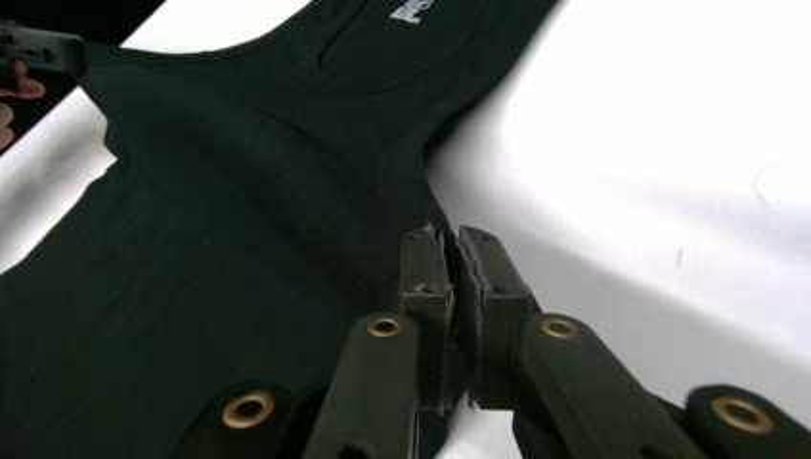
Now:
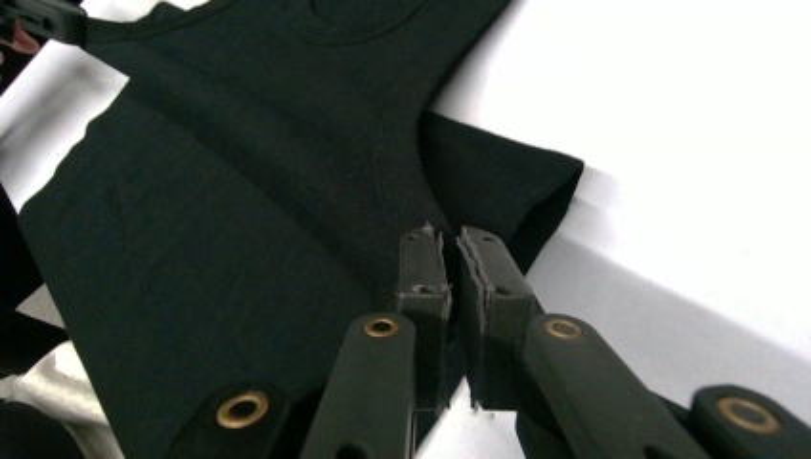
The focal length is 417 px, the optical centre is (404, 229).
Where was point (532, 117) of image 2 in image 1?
hidden
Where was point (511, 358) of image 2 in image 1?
on the gripper
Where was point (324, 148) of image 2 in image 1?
[201, 366]
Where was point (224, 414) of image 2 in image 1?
on the gripper
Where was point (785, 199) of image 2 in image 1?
out of view
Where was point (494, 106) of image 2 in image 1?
hidden
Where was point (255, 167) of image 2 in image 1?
[140, 368]
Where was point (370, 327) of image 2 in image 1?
on the gripper
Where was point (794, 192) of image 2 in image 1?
out of view
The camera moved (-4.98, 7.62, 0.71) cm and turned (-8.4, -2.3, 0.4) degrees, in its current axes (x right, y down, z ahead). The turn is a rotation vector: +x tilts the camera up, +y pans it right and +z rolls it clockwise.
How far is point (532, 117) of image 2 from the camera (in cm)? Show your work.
Same point in image 1: hidden, so can't triangulate
Depth by eye ~ 16.9 cm
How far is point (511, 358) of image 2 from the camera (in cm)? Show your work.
Same point in image 1: it moves with the camera, so can't triangulate
Depth by eye ~ 7.9 cm
